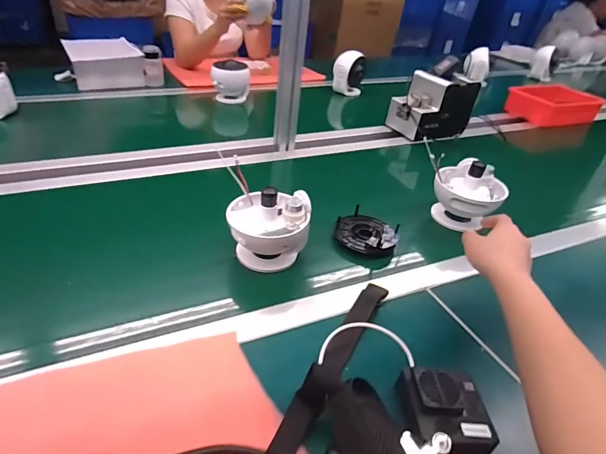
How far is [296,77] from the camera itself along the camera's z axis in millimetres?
817

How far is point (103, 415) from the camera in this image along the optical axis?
1.126 feet

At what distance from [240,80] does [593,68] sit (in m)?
2.068

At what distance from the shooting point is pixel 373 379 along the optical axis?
43.2 centimetres

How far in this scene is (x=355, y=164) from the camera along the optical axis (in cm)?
107.8

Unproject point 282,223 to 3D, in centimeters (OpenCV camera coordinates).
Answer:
(-3.0, -0.5, 53.9)

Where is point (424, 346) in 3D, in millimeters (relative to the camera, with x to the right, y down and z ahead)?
(152, 151, 494)

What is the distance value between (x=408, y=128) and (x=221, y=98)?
55.9cm

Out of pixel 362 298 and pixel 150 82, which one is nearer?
pixel 362 298

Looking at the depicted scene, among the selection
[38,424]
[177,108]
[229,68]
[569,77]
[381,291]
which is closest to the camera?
[38,424]

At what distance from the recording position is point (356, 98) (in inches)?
53.74

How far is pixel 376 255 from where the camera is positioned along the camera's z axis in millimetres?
630

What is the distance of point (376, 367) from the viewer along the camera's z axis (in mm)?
446

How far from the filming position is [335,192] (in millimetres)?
1090

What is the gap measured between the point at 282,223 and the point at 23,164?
577mm

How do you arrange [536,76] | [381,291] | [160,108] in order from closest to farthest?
[381,291], [160,108], [536,76]

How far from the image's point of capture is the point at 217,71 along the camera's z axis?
3.573 ft

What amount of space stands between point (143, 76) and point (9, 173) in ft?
2.077

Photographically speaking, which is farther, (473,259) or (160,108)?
(160,108)

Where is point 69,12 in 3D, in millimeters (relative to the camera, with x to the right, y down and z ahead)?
(-1454, -1337, 2237)

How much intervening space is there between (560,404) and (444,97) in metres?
0.851

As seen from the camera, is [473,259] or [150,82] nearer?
[473,259]

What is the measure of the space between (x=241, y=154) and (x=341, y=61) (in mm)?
597
